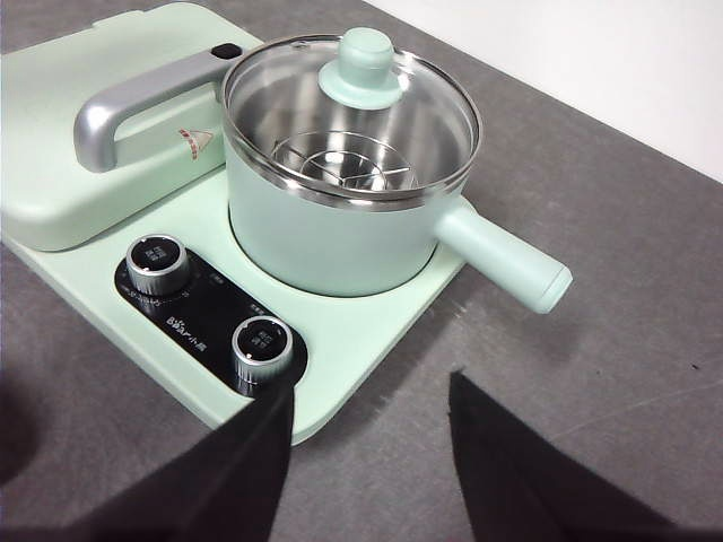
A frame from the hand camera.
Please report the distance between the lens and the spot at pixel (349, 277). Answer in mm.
~316 millimetres

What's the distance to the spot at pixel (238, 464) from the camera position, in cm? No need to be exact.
~8 centimetres

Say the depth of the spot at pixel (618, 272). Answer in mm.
~474 millimetres

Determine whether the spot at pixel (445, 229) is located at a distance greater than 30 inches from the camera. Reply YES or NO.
NO

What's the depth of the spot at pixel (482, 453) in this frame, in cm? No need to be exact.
~9 centimetres

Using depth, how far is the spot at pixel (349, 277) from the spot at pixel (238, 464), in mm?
~235 millimetres

